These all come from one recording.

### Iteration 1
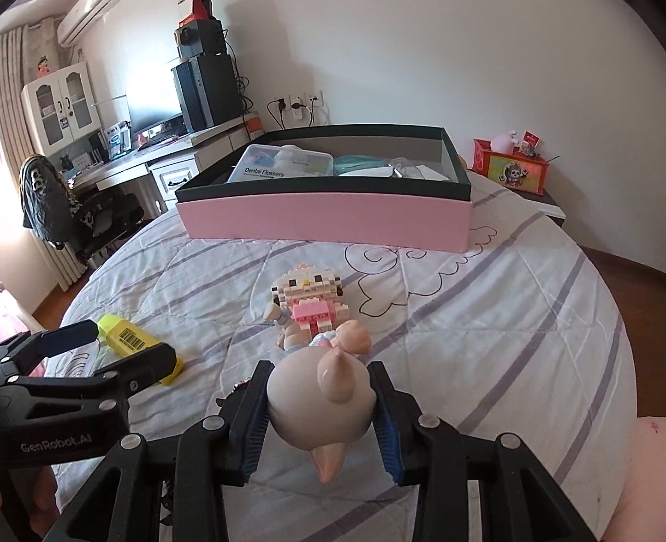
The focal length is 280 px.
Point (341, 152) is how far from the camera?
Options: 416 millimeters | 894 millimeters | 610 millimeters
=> 416 millimeters

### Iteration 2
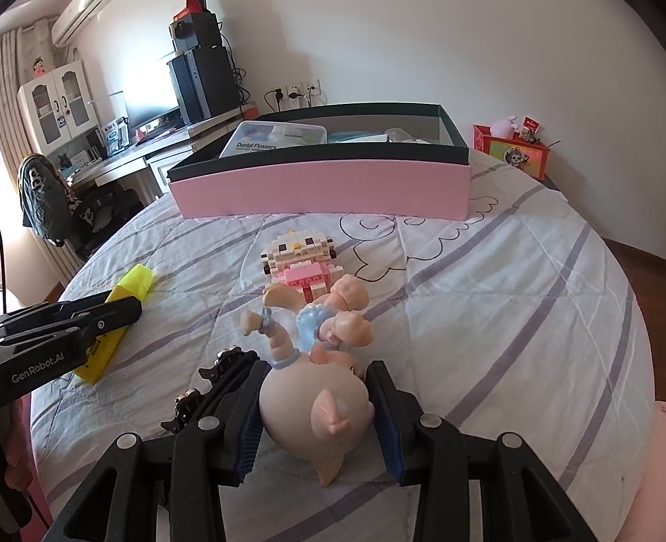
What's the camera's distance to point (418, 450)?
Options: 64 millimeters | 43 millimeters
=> 64 millimeters
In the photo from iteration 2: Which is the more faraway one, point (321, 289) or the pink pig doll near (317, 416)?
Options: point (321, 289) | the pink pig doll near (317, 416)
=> point (321, 289)
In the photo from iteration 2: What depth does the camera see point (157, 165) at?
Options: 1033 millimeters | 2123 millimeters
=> 1033 millimeters
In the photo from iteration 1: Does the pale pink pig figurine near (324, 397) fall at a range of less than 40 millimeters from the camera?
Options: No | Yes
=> No
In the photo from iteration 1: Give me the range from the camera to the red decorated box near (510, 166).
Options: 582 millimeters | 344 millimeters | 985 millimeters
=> 985 millimeters
